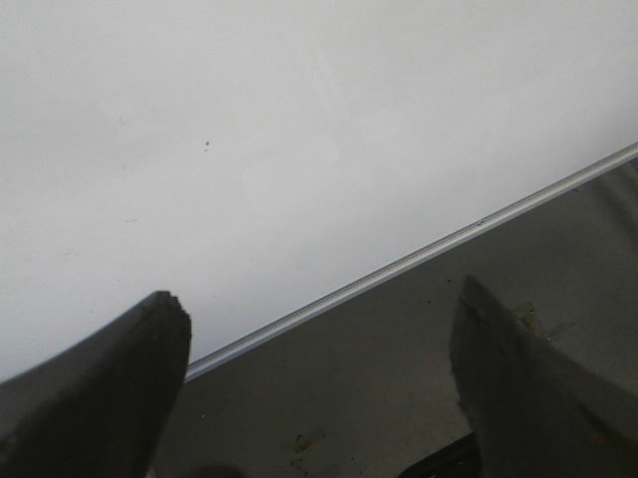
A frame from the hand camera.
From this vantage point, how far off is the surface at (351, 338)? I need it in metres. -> 1.093 m
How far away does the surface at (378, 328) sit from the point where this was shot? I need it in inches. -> 43.2 in
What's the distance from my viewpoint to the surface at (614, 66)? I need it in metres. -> 0.408 m
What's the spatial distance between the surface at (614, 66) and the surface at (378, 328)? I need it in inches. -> 31.2 in
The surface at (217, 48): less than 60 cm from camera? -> Yes
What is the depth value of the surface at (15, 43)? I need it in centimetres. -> 25.8 cm
